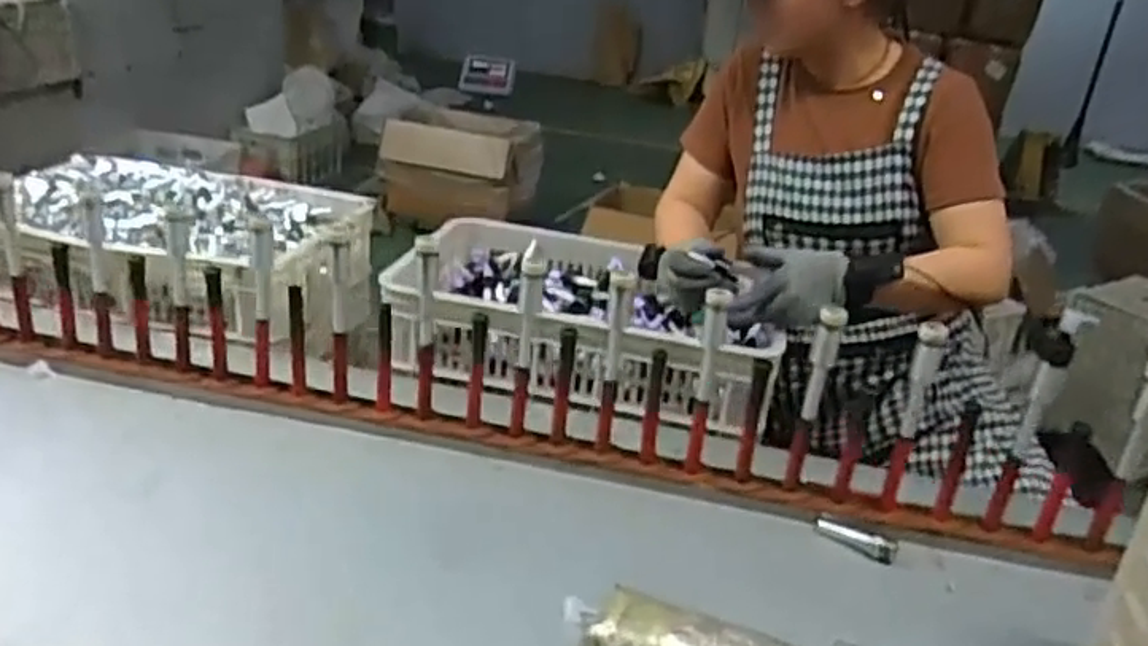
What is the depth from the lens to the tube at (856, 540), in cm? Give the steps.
Edge pixels: (813, 522), (895, 555)
Physical size across the view ~ 9.2 cm
Size in pixels = sqrt((895 - 813)**2 + (555 - 522)**2) = 88 px
Focal length ~ 930 px
Distance from the camera = focal length * physical size / size in pixels = 930 * 9.2 / 88 = 97.2 cm
